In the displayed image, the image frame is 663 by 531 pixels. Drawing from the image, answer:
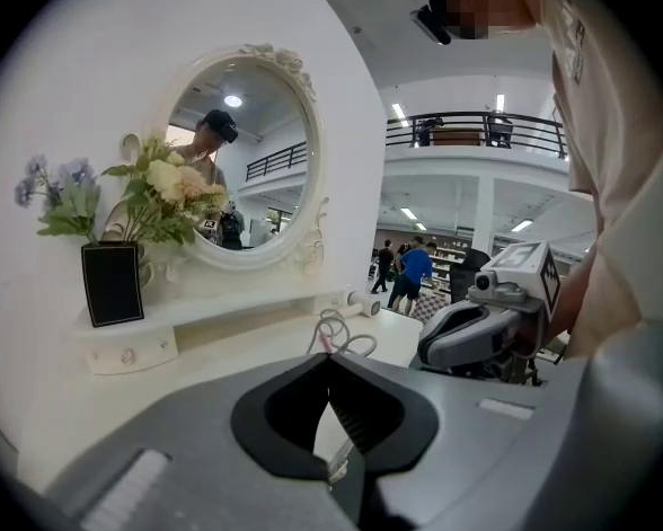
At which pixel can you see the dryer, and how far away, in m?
(365, 306), 0.594 m

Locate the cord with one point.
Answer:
(334, 332)

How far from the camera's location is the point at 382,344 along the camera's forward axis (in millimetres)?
428

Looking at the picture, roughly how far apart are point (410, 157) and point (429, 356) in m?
3.516

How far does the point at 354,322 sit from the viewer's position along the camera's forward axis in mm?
535

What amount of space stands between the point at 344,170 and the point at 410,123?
3.789m

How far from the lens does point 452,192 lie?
306.6cm

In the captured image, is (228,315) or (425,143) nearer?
(228,315)

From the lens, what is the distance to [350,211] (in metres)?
0.823

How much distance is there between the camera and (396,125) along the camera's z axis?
120.37 inches

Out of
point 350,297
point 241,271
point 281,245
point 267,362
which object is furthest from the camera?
point 350,297

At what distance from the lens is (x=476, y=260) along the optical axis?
3.807 feet

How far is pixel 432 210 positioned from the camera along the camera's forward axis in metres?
4.397

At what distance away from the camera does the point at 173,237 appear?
0.231 meters

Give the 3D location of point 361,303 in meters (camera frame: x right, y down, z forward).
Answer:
(0.110, 0.140, 0.608)

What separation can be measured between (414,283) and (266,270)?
9.709 feet

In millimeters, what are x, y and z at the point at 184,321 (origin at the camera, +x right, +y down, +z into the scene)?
(-255, 96, 230)

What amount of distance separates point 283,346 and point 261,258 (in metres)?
0.251

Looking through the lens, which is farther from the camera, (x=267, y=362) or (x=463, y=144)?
(x=463, y=144)
